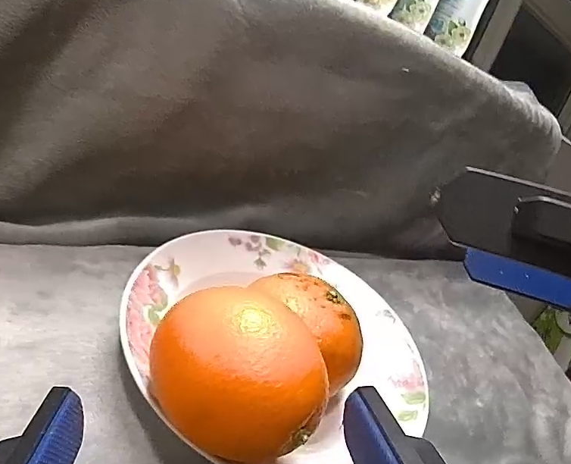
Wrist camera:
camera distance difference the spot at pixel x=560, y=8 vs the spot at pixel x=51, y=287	108.1 centimeters
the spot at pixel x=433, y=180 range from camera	40.7 centimeters
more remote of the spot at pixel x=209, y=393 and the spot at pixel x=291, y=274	The spot at pixel x=291, y=274
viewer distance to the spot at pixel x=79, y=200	27.9 centimeters
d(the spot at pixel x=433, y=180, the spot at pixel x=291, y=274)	22.0 centimeters
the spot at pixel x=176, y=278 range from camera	26.0 centimeters
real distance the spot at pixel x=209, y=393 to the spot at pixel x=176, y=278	12.1 centimeters
